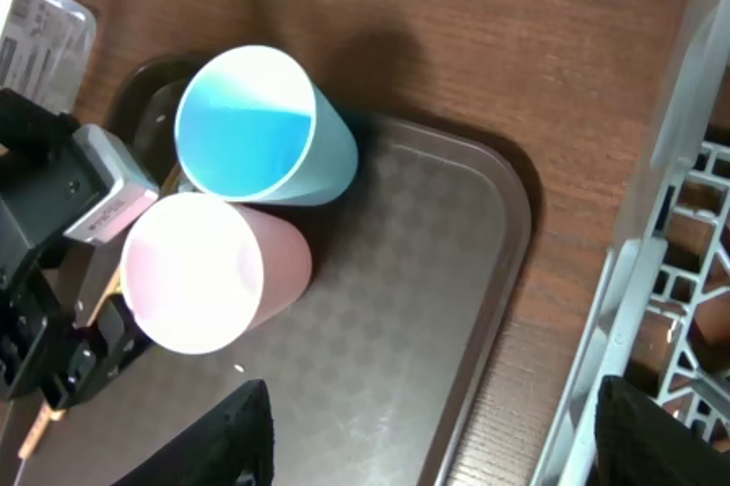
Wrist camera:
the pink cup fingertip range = 22 cm
